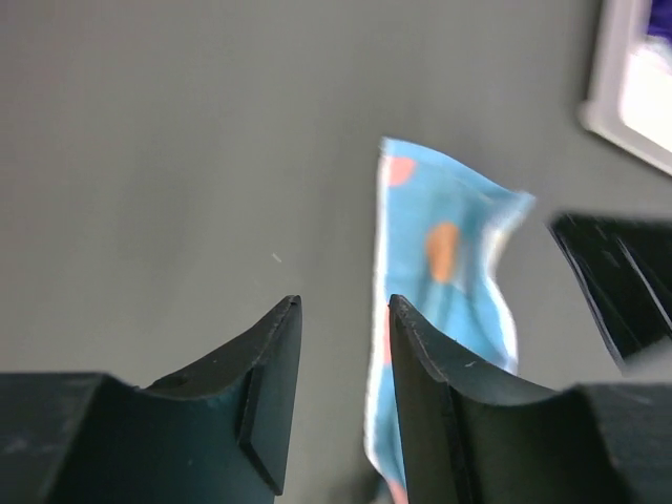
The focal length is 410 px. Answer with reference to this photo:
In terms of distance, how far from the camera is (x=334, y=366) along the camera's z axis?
293mm

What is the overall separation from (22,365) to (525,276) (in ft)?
1.218

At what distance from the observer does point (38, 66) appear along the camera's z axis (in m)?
0.216

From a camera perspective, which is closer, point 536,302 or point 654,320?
point 654,320

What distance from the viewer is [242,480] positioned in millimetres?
72

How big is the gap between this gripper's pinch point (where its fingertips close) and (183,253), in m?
0.140

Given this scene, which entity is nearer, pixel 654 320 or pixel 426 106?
pixel 654 320

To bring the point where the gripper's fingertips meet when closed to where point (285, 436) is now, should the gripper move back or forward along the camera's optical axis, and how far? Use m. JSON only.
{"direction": "back", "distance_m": 0.037}

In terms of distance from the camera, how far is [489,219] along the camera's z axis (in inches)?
13.17

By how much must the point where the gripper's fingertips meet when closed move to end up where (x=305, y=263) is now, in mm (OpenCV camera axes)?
(-26, -12, 132)

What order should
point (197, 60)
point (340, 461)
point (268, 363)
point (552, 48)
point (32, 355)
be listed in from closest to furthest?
point (268, 363), point (32, 355), point (197, 60), point (340, 461), point (552, 48)

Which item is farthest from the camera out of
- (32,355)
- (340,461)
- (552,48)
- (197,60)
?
(552,48)

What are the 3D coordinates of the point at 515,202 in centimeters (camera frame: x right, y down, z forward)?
(14.6, -4.2, 34.3)

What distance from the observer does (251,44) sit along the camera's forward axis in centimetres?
26.1

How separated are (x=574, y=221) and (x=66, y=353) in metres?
0.274

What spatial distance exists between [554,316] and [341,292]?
22.4 centimetres

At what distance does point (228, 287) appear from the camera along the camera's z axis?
10.26 inches

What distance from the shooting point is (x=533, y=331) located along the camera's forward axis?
1.229 ft

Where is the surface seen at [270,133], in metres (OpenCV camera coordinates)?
(-0.047, -0.078, 0.268)

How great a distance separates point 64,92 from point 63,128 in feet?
0.064

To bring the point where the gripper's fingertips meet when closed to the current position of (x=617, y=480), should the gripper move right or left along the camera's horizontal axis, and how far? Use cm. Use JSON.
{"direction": "right", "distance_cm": 1.9}

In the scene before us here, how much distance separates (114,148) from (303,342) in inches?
6.59

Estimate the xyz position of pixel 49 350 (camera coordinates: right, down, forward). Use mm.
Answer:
(-160, 53, 222)

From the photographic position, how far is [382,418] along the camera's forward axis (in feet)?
1.009

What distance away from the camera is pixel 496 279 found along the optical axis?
1.158 ft

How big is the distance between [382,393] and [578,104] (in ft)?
1.069
